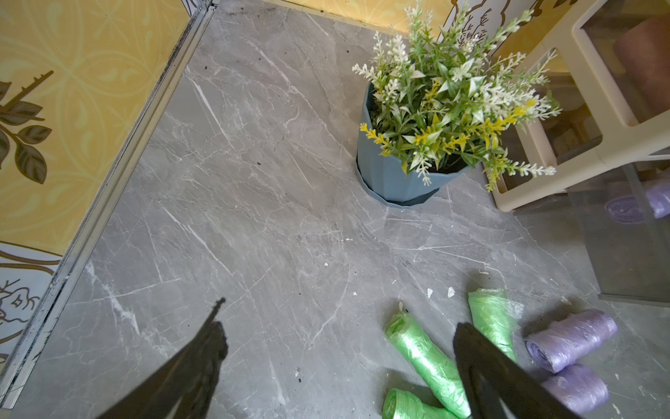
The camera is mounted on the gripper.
The straight-line distance between the gripper tips and the stored lilac roll at pixel (575, 335) is 34.9 cm.
